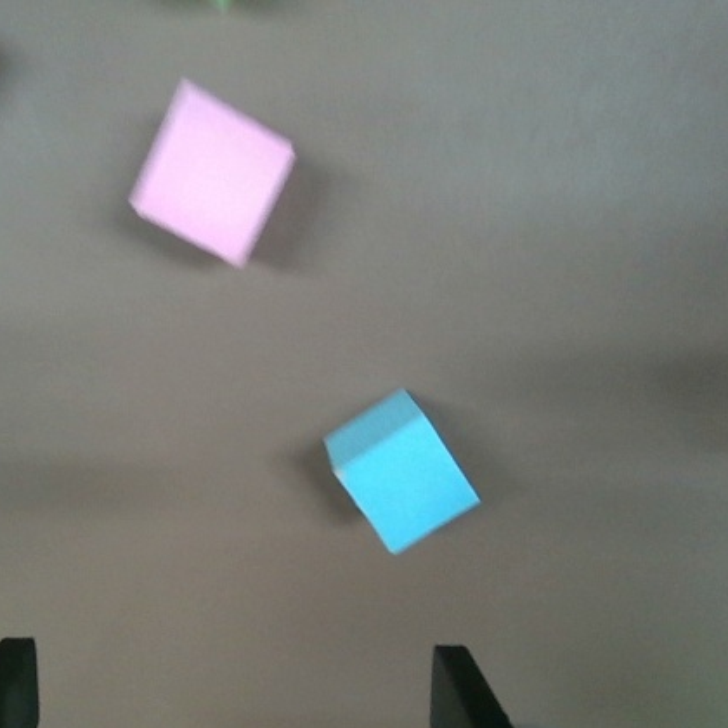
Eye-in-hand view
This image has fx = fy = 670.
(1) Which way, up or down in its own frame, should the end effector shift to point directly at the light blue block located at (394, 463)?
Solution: Go up.
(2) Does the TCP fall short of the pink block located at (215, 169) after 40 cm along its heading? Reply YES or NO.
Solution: NO
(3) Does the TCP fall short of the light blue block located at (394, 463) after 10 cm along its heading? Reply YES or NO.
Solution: YES
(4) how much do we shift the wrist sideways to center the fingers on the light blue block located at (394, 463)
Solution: Should be 7.3 cm to the right.
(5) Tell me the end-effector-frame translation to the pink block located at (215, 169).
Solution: Shift 2.0 cm to the left, 17.0 cm up and 17.4 cm forward.
